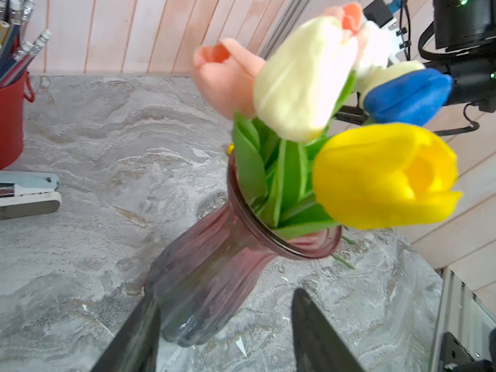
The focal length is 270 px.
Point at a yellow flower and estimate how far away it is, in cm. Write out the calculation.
Pixel: (386, 171)
Edges: (381, 124), (390, 226)
Size in the image = √((390 - 381)² + (226 - 124)²) = 102 px
Real size ≈ 3.0 cm
Distance = focal length × real size / size in the image = 270 × 3.0 / 102 = 7.9 cm
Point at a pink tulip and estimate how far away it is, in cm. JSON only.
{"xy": [226, 71], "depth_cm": 12.2}
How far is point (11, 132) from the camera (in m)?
0.306
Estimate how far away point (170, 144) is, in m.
0.489
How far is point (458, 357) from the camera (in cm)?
47.8
